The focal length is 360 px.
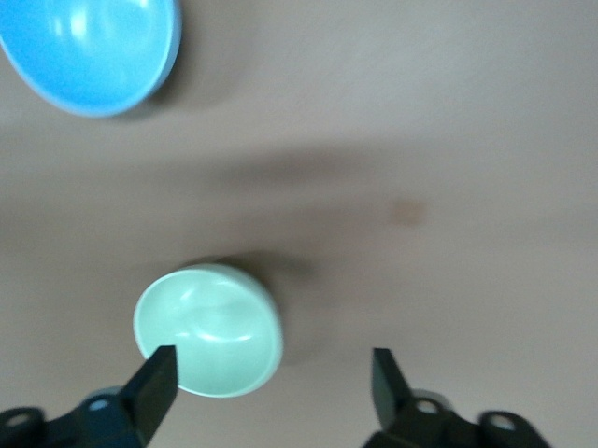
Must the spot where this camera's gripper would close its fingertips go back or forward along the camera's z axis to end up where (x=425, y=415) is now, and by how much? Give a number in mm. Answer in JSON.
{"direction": "back", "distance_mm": 62}

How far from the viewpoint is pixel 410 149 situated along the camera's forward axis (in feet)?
1.003

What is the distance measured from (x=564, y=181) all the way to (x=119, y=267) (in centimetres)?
42.5

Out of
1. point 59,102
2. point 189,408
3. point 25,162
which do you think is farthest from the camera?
point 189,408

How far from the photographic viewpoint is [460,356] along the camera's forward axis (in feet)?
1.188

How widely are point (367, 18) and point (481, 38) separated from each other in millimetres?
88

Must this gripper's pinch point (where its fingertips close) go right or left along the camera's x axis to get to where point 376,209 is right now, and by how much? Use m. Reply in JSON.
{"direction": "right", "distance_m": 0.078}

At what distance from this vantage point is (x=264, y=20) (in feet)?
0.942

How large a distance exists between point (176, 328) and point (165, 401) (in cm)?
23.0

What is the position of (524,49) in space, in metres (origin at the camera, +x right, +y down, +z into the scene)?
(0.170, -0.134, 0.273)

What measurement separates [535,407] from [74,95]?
52.0 centimetres

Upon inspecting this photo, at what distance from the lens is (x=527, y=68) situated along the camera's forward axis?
10.89 inches

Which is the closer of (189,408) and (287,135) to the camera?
(287,135)

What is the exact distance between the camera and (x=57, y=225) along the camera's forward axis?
0.368 m

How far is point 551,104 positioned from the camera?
28.2 centimetres

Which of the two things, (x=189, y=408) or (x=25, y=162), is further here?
(x=189, y=408)

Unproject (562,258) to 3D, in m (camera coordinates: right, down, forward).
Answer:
(0.233, 0.029, 0.319)

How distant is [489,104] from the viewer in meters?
0.288

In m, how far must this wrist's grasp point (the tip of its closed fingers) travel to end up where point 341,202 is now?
0.188

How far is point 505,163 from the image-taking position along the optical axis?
0.300 metres

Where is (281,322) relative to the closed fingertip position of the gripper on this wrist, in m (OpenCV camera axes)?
(-0.009, 0.040, 0.209)

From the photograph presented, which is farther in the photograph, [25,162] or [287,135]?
[25,162]

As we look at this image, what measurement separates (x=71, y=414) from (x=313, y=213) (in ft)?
0.820

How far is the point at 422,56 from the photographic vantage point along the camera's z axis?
282 mm

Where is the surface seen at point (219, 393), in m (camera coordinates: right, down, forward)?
(-0.075, 0.153, 0.328)

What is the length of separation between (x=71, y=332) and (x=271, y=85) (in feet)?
1.165

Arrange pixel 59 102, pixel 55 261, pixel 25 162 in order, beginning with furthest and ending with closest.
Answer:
1. pixel 55 261
2. pixel 25 162
3. pixel 59 102
